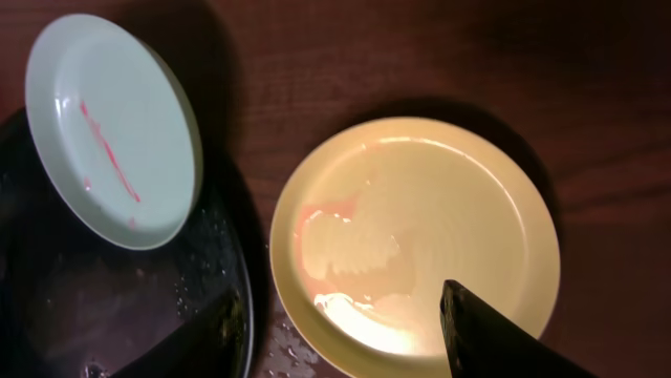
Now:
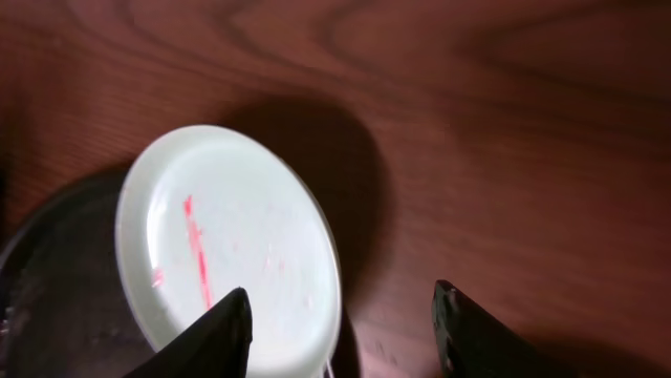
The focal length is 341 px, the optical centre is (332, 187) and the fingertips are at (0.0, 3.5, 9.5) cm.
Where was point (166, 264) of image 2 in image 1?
[86, 161]
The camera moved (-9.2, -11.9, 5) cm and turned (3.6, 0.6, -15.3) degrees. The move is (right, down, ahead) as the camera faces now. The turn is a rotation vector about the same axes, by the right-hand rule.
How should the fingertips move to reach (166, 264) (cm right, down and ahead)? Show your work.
Match in image 1: (86, 161)
Lens distortion: small
With the camera's turn undone = (86, 161) rotated by (-3.6, -0.6, 15.3) degrees = (96, 118)
Shift in y = 118 - 264 = -146 px
Pixels from centre = 118 - 187 = -69 px
Depth = (focal length · move down - pixels from centre · move ahead) / shift = (341 · (-11.9) - (-69) · 5) / (-146) = (-4057.9 - (-345)) / (-146) = -3712.9 / (-146) = 25.4 cm
Right of the camera = (x - centre x) · depth / focal length = (166 - 332) · 25.4 / 341 = -12.4 cm
Down from the camera = (y - centre y) · depth / focal length = (264 - 187) · 25.4 / 341 = 5.7 cm
Offset = (right, down, depth) - fingertips = (-12.4, 5.7, 25.4) - (0.0, 3.5, 9.5) = (-12.4, 2.2, 15.9) cm
Between the fingers? no
